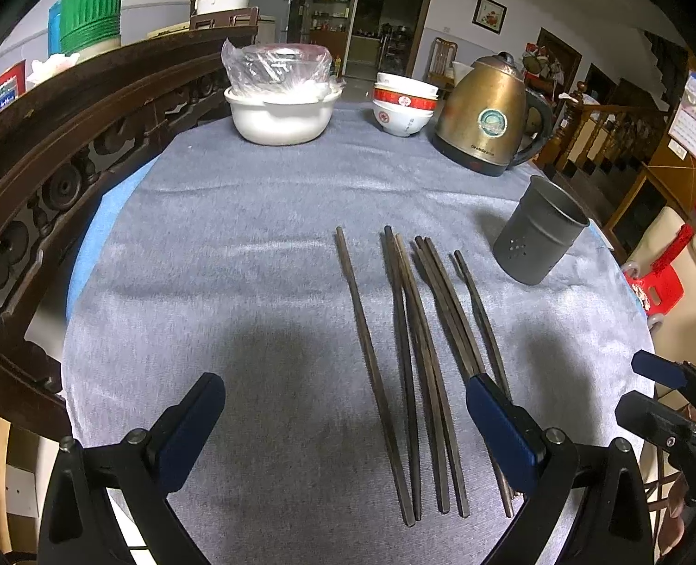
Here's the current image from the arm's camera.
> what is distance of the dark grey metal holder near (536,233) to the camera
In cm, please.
23.2 cm.
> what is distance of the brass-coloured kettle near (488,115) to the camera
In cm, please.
36.2 cm.
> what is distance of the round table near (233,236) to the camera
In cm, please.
25.3 cm.
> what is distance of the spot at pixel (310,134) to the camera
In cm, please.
38.7 cm.
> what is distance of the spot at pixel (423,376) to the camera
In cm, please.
19.3 cm.
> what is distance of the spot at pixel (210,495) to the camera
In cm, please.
12.0 cm.
